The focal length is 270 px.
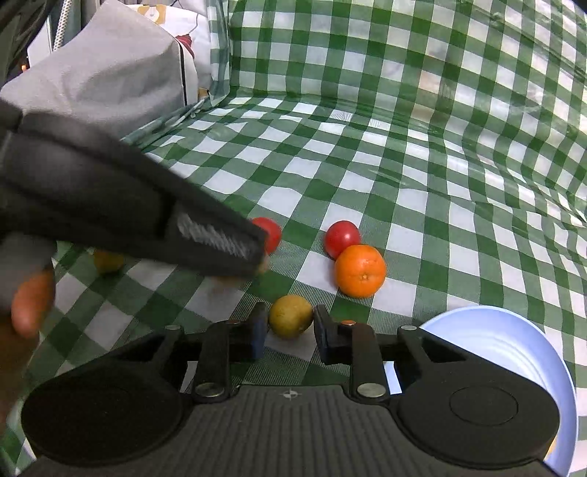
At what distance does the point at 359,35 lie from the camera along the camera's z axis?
0.32 meters

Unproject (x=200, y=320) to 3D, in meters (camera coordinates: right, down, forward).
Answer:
(-0.062, 0.051, 0.176)

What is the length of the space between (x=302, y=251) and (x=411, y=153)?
223mm

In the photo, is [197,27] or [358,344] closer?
[358,344]

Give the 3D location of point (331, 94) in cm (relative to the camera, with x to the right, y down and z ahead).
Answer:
(6.6, -24.8, 39.7)

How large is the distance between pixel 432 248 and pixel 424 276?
3.4 centimetres

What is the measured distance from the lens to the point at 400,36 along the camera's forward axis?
0.30 meters

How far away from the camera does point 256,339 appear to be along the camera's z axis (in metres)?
0.10

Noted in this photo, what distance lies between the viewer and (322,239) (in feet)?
0.77

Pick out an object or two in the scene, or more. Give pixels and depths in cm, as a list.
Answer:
- small yellow-green fruit (291, 316): 13.5 cm
- pale blue plate (506, 345): 15.2 cm
- bare orange (360, 270): 18.4 cm

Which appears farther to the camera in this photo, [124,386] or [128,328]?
[128,328]

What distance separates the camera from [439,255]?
221mm

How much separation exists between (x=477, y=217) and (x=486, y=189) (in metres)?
0.07

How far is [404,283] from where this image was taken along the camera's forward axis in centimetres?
20.7

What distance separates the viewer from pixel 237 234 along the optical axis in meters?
0.08

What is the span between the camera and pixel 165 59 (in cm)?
29.3

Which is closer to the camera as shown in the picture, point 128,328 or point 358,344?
point 358,344

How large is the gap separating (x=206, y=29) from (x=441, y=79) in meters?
0.40
